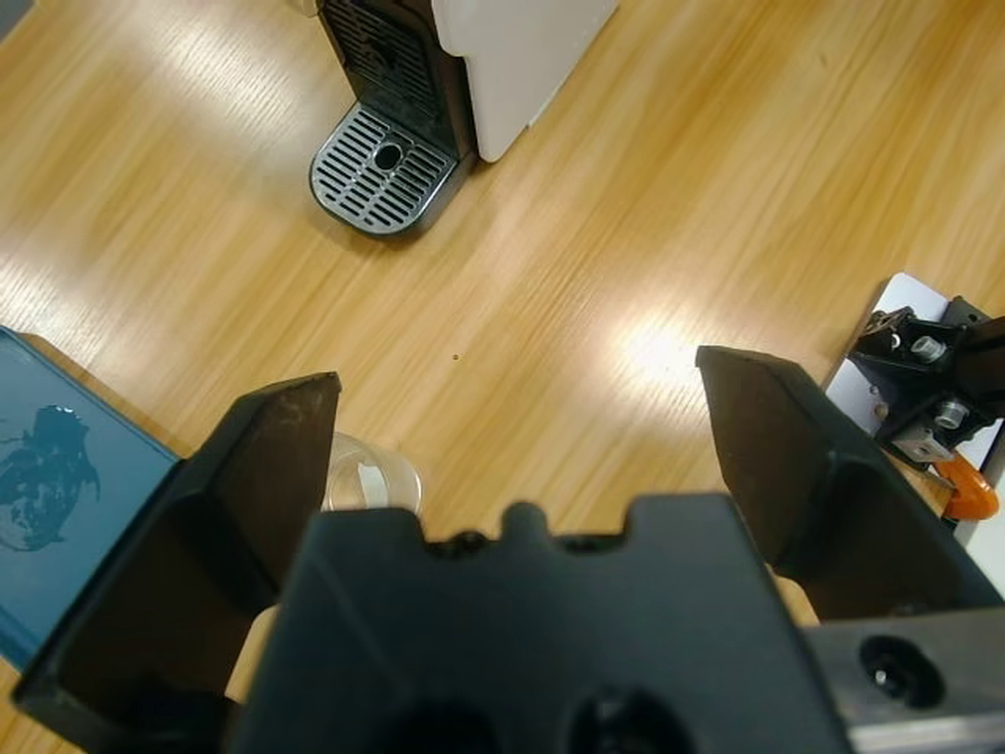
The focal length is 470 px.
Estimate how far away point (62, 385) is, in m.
0.318
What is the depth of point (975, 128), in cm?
33.4
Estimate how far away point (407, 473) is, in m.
0.311
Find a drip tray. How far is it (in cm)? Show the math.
Pixel: (379, 176)
Edge pixels: (324, 145), (434, 211)
Size in pixels = √((434 - 324)² + (211 - 145)²) = 128 px
True size ≈ 8.7 cm
Depth = focal length · true size / size in pixels = 470 · 8.7 / 128 = 31.9 cm
